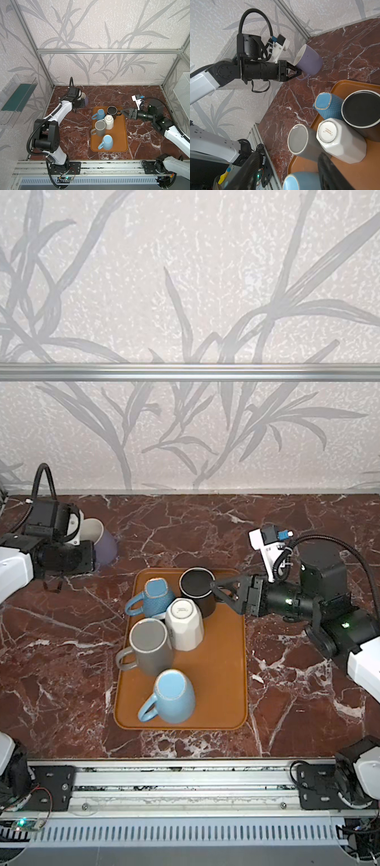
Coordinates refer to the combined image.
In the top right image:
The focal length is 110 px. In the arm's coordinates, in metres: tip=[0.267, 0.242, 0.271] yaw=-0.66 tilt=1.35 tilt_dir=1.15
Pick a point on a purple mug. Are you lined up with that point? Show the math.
Purple mug: at (309, 61)
Where the gripper would land, going straight down: (374, 185)
Offset right in the image ≈ -0.005 m
Offset up in the image ≈ 0.318 m
Image right, in the arm's axes = (cos(yaw), sin(yaw)) = (cos(-0.66), sin(-0.66)) = (0.790, -0.613)
Image up, in the arm's axes = (-sin(yaw), cos(yaw)) = (0.613, 0.790)
Move = offset right · image right + offset up · image up = -0.005 · (0.790, -0.613) + 0.318 · (0.613, 0.790) = (0.191, 0.254) m
Target = tip + move = (0.267, 0.242) + (0.191, 0.254) = (0.458, 0.496) m
Distance to move = √(0.191² + 0.254²) = 0.318 m
Lined up (within 0.02 m)? 0.318 ≥ 0.02, so no
